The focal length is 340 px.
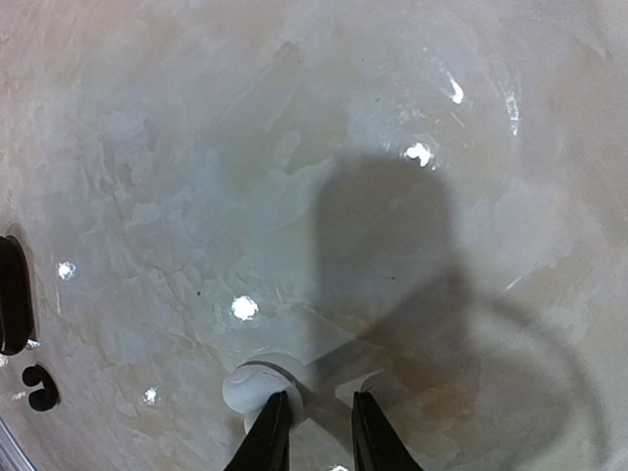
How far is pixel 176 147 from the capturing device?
0.10 m

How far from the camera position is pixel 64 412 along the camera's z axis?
141 mm

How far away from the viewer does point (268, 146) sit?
0.307 feet

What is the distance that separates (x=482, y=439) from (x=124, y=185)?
0.15 meters

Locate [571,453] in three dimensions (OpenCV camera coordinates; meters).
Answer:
(0.093, 0.079, 0.079)

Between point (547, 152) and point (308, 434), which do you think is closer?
point (547, 152)

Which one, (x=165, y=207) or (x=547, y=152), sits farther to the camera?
(x=165, y=207)

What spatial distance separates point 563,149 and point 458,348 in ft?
0.21

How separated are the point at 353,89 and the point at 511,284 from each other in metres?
0.07

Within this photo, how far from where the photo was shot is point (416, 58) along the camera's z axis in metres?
0.08

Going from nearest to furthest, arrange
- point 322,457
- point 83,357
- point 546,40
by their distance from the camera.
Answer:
1. point 546,40
2. point 322,457
3. point 83,357

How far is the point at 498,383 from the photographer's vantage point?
0.09 meters

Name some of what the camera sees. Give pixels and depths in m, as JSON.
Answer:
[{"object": "white earbud", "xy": [257, 386], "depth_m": 0.101}]

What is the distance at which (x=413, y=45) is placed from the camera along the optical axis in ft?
0.26

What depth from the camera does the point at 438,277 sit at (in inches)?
3.40

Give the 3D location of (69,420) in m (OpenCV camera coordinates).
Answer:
(-0.143, 0.108, 0.141)

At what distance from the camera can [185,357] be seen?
4.32 inches

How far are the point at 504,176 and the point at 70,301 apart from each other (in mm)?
173
